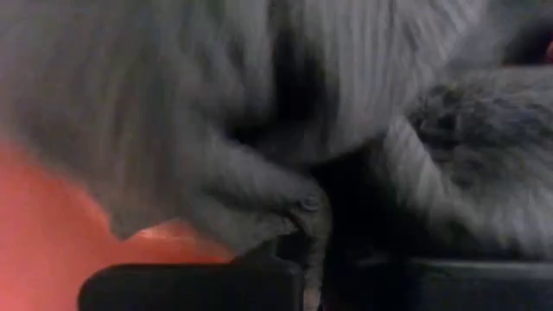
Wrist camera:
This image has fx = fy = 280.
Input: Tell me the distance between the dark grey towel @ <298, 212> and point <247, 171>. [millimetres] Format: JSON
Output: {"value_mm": 24}
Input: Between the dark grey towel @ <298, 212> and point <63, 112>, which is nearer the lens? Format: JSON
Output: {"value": "dark grey towel @ <298, 212>"}
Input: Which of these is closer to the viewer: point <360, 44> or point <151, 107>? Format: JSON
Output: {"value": "point <360, 44>"}
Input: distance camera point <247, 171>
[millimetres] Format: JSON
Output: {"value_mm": 103}
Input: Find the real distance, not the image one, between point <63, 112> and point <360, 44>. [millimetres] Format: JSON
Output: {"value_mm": 129}
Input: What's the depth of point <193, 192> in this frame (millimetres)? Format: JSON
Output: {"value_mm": 113}
